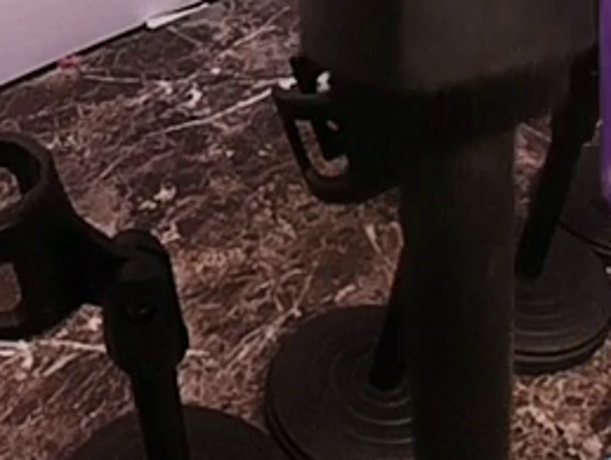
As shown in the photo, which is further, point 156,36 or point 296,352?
point 156,36

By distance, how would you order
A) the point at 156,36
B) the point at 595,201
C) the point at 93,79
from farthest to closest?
1. the point at 156,36
2. the point at 93,79
3. the point at 595,201

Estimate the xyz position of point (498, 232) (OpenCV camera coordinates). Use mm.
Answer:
(18, 0, 72)

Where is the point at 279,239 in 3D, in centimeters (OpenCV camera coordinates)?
(-1.5, 0.5, 47.4)

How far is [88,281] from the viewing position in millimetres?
222

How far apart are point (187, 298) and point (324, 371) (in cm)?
9.5

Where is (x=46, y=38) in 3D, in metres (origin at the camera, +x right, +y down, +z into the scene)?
(-0.208, -0.147, 0.610)

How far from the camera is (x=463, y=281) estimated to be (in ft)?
0.244

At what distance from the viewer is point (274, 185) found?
1.670ft

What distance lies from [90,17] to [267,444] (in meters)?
0.416

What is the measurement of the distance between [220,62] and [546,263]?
300 millimetres

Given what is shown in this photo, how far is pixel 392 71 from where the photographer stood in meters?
0.062

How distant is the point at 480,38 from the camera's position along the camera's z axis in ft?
0.204

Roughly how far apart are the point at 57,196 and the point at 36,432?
8.08 inches

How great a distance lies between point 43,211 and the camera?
19.5 cm

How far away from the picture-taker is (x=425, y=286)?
0.249ft

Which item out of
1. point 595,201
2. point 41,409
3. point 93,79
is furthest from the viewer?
point 93,79

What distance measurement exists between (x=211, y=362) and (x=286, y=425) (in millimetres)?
62

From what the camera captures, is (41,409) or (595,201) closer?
(41,409)

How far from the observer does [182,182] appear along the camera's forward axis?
0.506 m

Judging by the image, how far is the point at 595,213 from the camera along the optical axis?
0.483 metres
